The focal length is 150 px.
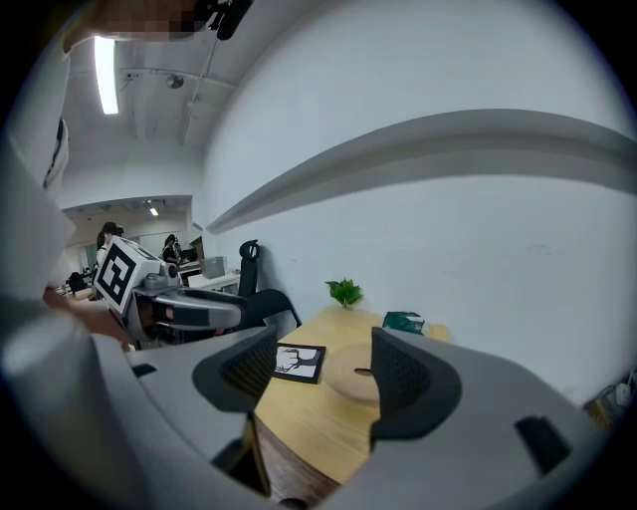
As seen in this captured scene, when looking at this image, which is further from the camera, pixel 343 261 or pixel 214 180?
pixel 214 180

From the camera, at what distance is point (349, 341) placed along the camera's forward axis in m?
0.545

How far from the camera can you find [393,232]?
1.941 feet

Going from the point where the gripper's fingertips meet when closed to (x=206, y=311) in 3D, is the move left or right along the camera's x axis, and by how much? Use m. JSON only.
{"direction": "left", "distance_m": 0.107}

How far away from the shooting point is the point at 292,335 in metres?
0.617

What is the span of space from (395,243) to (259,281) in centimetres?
130.3

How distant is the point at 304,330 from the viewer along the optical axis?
649 millimetres

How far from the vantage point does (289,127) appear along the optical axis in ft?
2.152

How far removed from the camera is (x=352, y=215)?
0.700m

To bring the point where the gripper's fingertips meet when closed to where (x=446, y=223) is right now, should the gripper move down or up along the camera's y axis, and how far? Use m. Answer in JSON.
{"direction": "up", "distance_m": 0.168}

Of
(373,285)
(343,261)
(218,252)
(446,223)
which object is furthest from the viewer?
(218,252)

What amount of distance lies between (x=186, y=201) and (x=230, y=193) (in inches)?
89.98

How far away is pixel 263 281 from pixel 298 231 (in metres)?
0.716

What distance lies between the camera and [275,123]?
727mm

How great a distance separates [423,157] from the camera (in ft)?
1.498

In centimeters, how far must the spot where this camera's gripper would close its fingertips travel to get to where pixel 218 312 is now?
10.2

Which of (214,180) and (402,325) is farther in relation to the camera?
(214,180)

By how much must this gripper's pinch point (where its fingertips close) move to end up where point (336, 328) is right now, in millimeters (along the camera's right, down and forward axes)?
(78, 280, 536)

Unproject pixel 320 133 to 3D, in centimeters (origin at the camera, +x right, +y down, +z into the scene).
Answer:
(-0.1, -51.7, 54.3)

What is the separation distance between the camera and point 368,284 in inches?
27.69

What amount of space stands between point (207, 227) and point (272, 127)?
2227 mm

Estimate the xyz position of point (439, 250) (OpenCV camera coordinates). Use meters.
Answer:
(0.447, -0.017, 0.486)

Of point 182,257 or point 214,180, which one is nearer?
point 214,180

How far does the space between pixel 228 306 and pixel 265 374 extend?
3.95 inches

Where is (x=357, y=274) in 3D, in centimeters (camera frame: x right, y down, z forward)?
(18.1, 9.7, 73.3)

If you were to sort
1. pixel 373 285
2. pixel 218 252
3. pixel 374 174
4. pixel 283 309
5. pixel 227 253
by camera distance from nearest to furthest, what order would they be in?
pixel 374 174
pixel 373 285
pixel 283 309
pixel 227 253
pixel 218 252

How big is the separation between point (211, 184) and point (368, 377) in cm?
259.8
